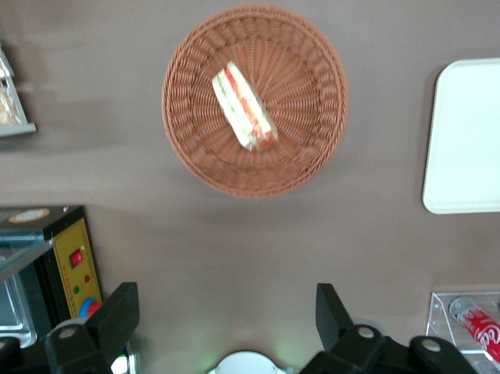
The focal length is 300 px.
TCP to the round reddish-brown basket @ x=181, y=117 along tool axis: 36.5 cm
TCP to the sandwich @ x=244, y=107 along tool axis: 28.9 cm
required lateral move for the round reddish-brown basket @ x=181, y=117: left
